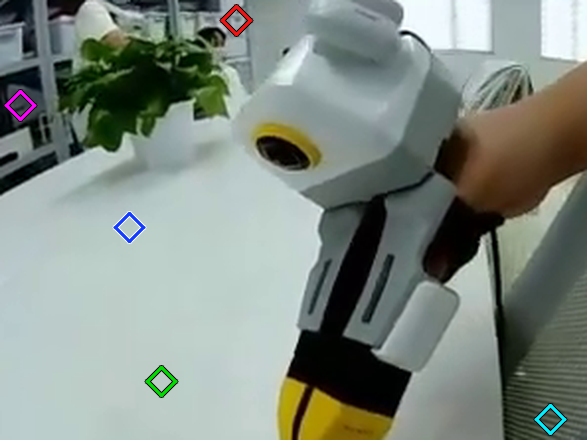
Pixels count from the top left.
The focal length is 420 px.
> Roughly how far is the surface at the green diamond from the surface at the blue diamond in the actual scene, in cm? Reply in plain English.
approx 33 centimetres
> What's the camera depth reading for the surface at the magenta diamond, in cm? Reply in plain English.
It's roughly 232 centimetres from the lens.
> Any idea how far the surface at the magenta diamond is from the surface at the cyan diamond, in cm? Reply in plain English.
Somewhere around 308 centimetres.
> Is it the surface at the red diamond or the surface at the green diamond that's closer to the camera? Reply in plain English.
The surface at the green diamond, by the look of it.
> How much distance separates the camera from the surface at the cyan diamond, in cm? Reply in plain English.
About 20 centimetres.
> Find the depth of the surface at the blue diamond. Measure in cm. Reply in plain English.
55 centimetres from the camera.
